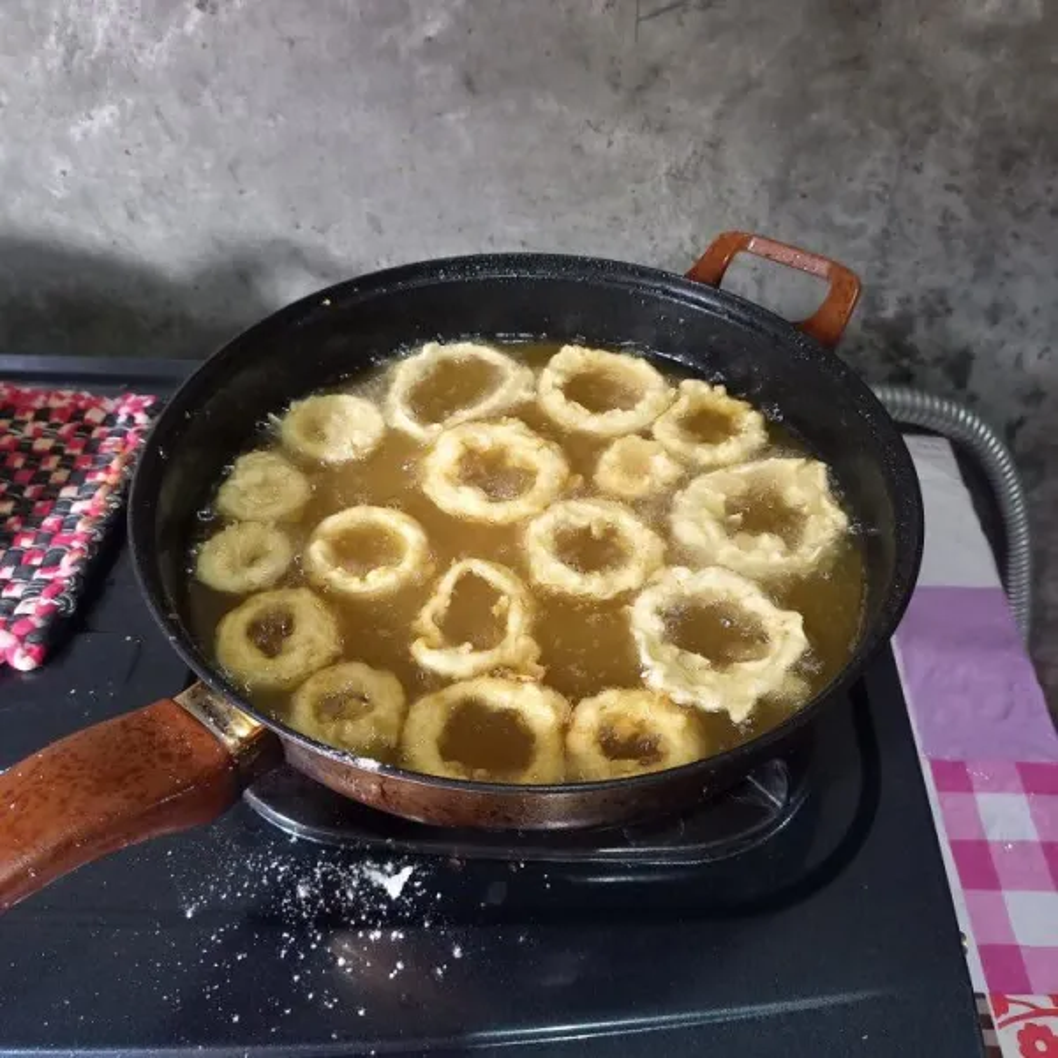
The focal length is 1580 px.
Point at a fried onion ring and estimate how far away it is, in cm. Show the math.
Location: (732, 515)
Endpoints: (672, 521), (847, 515)
Size in the image = sqrt((847 - 672)^2 + (521 - 515)^2) = 175 px
Real size ≈ 6.8 cm
Distance = focal length * real size / size in the image = 1580 * 6.8 / 175 = 61.4 cm
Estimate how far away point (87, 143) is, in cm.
71.2
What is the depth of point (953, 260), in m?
0.712
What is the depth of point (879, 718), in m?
0.586
